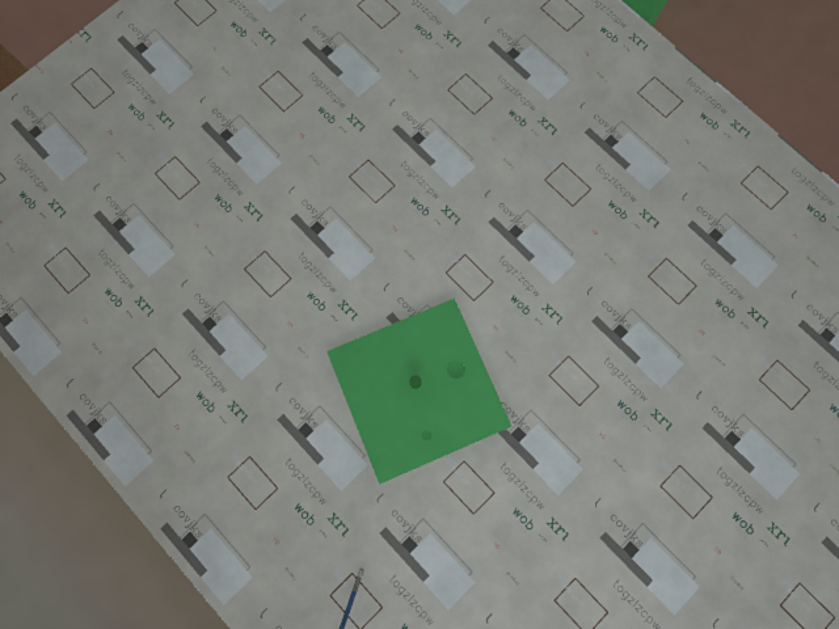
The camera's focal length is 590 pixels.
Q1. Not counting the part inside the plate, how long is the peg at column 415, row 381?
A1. 22 millimetres

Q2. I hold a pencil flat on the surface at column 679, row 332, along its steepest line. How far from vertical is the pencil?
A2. 90°

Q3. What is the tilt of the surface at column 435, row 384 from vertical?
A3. 90°

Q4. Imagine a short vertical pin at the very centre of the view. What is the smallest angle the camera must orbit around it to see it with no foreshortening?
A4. 79°

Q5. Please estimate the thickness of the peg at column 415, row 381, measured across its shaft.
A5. 18 millimetres

